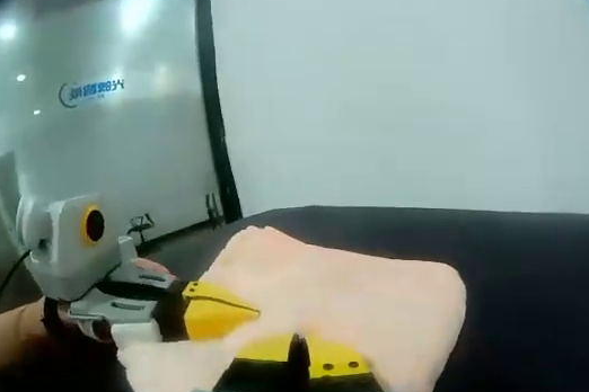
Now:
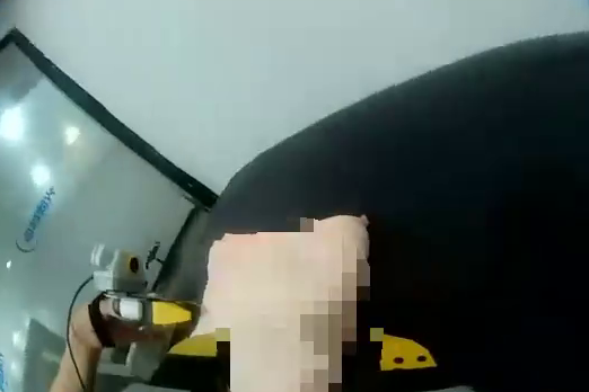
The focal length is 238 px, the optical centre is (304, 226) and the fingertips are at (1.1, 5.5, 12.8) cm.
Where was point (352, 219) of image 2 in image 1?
[450, 269]
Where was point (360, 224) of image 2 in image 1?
[457, 278]
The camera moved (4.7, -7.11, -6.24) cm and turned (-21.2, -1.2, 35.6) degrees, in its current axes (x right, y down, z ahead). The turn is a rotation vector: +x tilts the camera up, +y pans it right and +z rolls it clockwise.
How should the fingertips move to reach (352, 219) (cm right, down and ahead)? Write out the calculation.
Match in image 1: (450, 269)
Lens distortion: large, but it has little effect on this depth
Corrected for the turn = (450, 269) rotated by (21.2, 1.2, -35.6) degrees = (437, 81)
Shift in y = 81 - 219 = -138 px
Pixels from centre = 81 - 226 = -145 px
Depth = (focal length * move down - pixels from centre * move ahead) / shift = (238 * (-7.11) - (-145) * (-6.24)) / (-138) = (-1692.18 - 904.8) / (-138) = -2596.98 / (-138) = 18.8 cm
Right of the camera = (x - centre x) * depth / focal length = (352 - 304) * 18.8 / 238 = 3.8 cm
Down from the camera = (y - centre y) * depth / focal length = (219 - 226) * 18.8 / 238 = -0.6 cm
From the fingertips = (right, down, depth) - fingertips = (3.8, -0.6, 18.8) - (1.1, 5.5, 12.8) = (2.7, -6.1, 6.0) cm
If I closed now, would that point be between the fingertips? no
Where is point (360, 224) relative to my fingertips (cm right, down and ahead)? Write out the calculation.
Match in image 1: (457, 278)
Lens distortion: large, but it has little effect on this depth
Corrected for the turn = (457, 278) rotated by (21.2, 1.2, -35.6) degrees = (448, 86)
Shift in y = 86 - 224 = -138 px
Pixels from centre = 86 - 226 = -140 px
Depth = (focal length * move down - pixels from centre * move ahead) / shift = (238 * (-7.11) - (-140) * (-6.24)) / (-138) = (-1692.18 - 873.6) / (-138) = -2565.78 / (-138) = 18.6 cm
Right of the camera = (x - centre x) * depth / focal length = (360 - 304) * 18.6 / 238 = 4.4 cm
Down from the camera = (y - centre y) * depth / focal length = (224 - 226) * 18.6 / 238 = -0.2 cm
From the fingertips = (right, down, depth) - fingertips = (4.4, -0.2, 18.6) - (1.1, 5.5, 12.8) = (3.3, -5.7, 5.8) cm
If I closed now, would that point be between the fingertips? no
